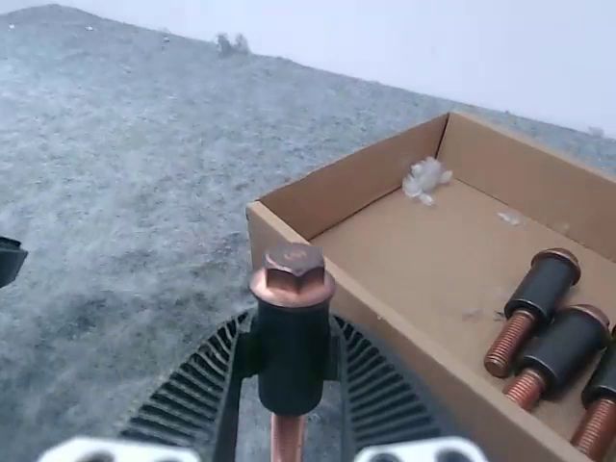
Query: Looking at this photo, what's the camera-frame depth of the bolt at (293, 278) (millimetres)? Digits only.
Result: 97
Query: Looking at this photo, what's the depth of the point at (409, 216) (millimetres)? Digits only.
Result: 240
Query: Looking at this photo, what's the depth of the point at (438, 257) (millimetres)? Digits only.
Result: 216
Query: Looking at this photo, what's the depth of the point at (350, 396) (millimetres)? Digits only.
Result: 88
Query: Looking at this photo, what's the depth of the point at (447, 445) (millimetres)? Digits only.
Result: 73
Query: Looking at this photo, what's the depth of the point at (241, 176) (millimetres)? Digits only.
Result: 267
